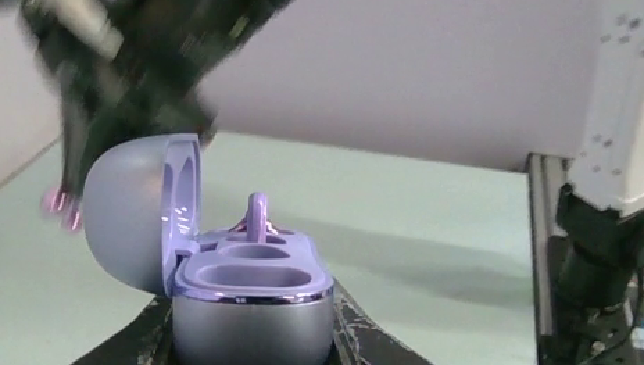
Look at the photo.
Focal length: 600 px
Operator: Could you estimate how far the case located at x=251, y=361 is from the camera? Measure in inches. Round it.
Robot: around 4 in
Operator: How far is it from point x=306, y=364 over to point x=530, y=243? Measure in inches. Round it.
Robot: around 28 in
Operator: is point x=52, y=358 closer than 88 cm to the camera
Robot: yes
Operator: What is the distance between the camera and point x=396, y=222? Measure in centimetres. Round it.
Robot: around 77 cm
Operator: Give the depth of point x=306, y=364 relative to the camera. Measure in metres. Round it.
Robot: around 0.09 m
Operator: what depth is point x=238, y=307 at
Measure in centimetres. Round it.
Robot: around 9 cm
